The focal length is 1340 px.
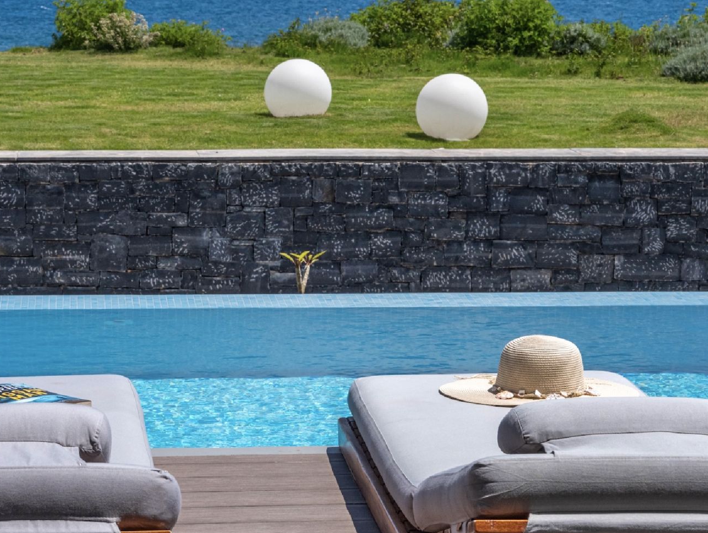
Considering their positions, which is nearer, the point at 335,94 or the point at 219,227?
the point at 219,227

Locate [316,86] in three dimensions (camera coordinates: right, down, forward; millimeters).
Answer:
(-354, -1725, 12780)

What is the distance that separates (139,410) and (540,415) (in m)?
1.71

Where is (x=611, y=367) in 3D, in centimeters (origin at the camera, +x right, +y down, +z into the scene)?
(157, 61, 825)

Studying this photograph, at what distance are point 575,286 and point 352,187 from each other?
6.24ft

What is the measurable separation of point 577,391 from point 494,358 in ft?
10.5

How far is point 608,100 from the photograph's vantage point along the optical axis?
14.5m

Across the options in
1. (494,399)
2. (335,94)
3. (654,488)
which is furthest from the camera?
(335,94)

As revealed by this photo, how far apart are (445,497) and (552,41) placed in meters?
15.9

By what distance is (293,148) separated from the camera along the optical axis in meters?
10.9

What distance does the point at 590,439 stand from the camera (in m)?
3.54

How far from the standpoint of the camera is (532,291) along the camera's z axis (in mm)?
10353

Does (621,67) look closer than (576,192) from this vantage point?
No

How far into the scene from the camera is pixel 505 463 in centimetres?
327

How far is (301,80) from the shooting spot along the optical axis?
12.7 meters

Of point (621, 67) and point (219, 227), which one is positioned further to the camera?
point (621, 67)

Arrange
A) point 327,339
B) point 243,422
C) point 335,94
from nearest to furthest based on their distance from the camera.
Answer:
1. point 243,422
2. point 327,339
3. point 335,94

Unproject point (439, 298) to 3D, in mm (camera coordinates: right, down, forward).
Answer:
(604, 227, 9476)

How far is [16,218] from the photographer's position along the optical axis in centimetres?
983

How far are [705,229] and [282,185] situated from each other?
3.26 m

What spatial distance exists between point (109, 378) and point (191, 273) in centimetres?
501

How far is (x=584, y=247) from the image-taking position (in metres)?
10.3

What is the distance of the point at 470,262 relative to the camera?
10267 mm
